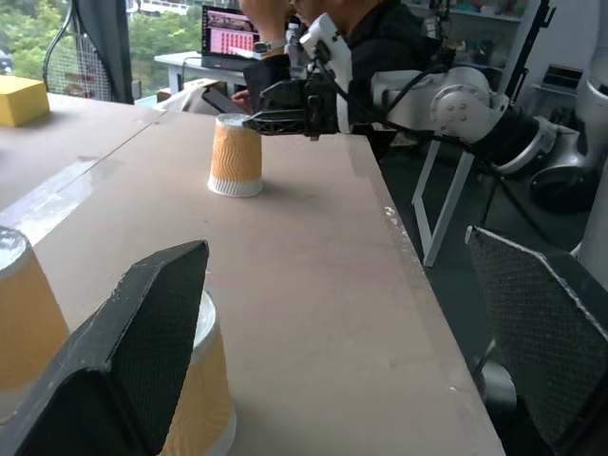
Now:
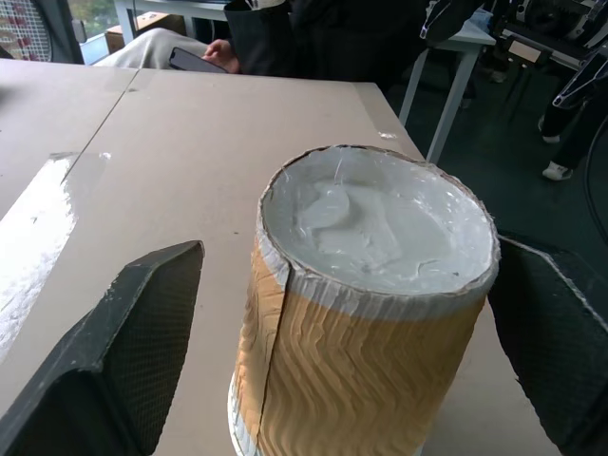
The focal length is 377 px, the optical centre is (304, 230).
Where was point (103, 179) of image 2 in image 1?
[112, 177]
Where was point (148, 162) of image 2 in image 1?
[152, 170]
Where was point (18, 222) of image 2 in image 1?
[39, 196]
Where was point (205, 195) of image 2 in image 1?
[189, 195]
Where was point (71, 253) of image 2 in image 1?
[72, 218]
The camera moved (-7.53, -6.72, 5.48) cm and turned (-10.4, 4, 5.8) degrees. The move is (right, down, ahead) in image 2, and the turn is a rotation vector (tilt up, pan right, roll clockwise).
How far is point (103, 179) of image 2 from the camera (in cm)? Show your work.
In image 1: (112, 177)
Lens distortion: small
Corrected for the turn = (112, 177) rotated by (10.4, -4, -5.8) degrees = (61, 124)
Parallax in y = 124 − 179 = -55 px
Pixels from centre = 124 − 230 = -106 px
Depth = (focal length × move down − pixels from centre × move ahead) ÷ parallax = (377 × (-6.72) − (-106) × 5.48) ÷ (-55) = (-2533.44 − (-580.88)) ÷ (-55) = -1952.56 ÷ (-55) = 35.5 cm
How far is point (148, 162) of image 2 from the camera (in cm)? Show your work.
In image 1: (152, 170)
Lens distortion: small
Corrected for the turn = (152, 170) rotated by (10.4, -4, -5.8) degrees = (103, 112)
Parallax in y = 112 − 162 = -50 px
Pixels from centre = 112 − 230 = -118 px
Depth = (focal length × move down − pixels from centre × move ahead) ÷ parallax = (377 × (-6.72) − (-118) × 5.48) ÷ (-50) = (-2533.44 − (-646.64)) ÷ (-50) = -1886.8 ÷ (-50) = 37.7 cm
